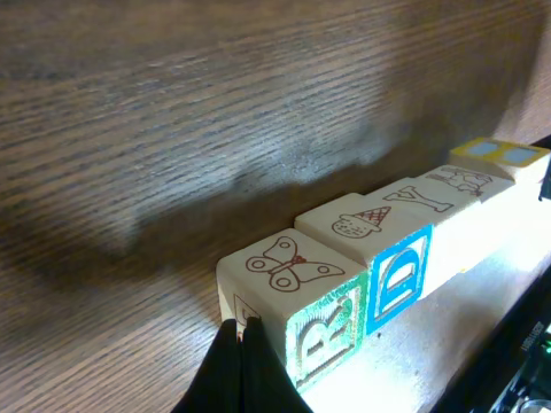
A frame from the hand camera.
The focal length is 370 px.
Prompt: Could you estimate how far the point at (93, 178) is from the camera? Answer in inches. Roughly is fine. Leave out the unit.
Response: 3

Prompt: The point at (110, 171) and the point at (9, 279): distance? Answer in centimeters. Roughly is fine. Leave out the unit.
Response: 3

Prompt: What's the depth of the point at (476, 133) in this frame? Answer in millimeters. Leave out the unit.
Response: 195

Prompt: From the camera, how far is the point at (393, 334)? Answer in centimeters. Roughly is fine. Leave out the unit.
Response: 21

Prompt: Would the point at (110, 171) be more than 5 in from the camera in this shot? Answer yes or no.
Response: No.

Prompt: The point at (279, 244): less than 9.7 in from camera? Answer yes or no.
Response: Yes.

